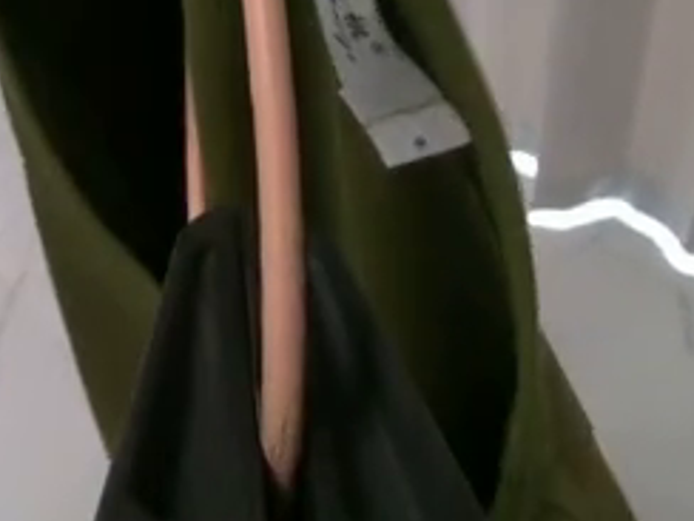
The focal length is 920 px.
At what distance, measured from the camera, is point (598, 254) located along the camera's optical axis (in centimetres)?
158.9

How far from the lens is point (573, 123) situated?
1.544 metres

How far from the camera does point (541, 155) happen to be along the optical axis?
1595 millimetres

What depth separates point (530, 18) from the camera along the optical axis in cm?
153.4

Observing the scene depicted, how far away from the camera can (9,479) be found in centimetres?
128.6

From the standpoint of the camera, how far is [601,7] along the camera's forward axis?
4.596 ft

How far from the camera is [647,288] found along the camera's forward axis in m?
1.534

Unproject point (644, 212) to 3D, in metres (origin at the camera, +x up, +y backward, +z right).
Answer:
(0.079, -1.612, 0.473)

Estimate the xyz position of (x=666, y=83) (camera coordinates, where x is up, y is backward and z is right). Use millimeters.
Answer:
(260, -1458, 460)

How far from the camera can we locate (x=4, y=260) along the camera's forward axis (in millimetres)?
1588

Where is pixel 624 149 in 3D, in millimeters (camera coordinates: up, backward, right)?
(179, -1580, 434)

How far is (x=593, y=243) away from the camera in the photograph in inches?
63.12
